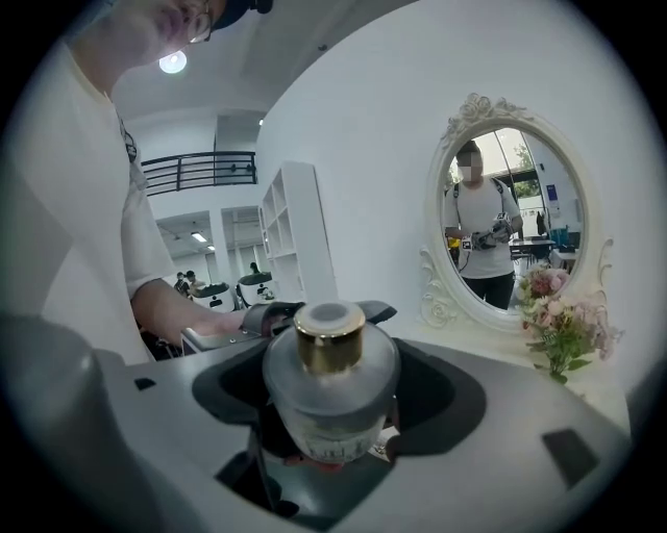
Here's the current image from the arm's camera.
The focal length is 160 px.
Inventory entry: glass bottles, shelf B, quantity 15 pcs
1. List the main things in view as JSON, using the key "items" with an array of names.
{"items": ["bottle with a gold-collared cap", "gripper", "mirror", "flowers", "white shelf unit", "black railing", "ceiling light", "person in a white shirt"]}
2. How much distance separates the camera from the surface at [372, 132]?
I'd say 0.57 m.
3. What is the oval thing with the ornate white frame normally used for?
Looking at your reflection
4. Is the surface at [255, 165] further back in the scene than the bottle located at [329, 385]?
Yes.
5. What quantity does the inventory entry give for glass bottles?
15 pcs
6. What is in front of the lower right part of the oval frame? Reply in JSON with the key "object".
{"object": "pink and white flowers"}
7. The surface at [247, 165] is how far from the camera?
It's about 2.74 m away.
